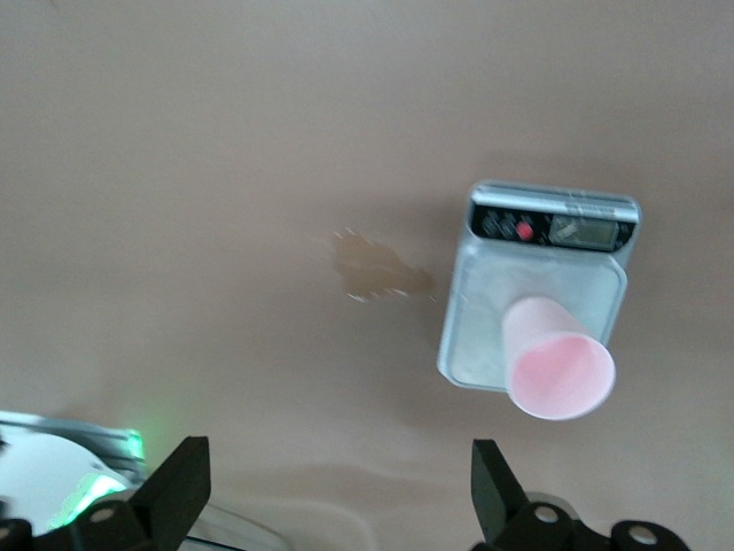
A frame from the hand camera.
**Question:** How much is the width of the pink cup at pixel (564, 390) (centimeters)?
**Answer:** 7.3 cm

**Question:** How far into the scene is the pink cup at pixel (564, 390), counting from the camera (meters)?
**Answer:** 0.346 m

